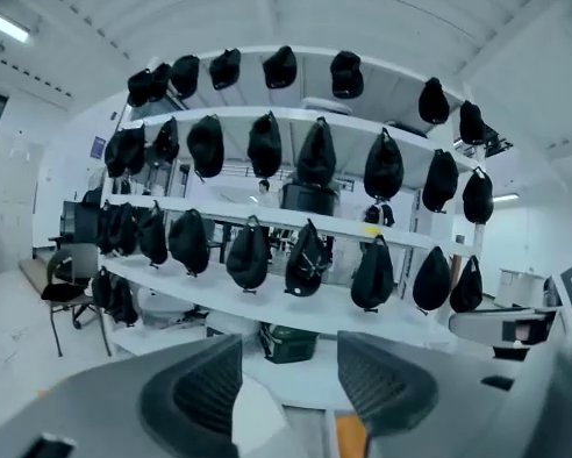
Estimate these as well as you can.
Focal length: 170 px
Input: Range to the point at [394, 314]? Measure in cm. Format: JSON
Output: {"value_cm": 75.4}
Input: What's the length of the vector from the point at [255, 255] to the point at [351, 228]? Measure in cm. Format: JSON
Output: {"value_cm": 35.3}
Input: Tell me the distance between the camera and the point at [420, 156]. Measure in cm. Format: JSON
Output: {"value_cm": 67.8}
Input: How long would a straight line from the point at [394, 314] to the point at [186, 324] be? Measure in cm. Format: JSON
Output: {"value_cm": 133.8}
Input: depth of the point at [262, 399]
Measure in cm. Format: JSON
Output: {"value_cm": 43.6}
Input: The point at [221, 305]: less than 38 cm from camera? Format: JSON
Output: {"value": false}
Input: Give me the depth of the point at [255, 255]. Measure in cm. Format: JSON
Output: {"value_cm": 56.8}
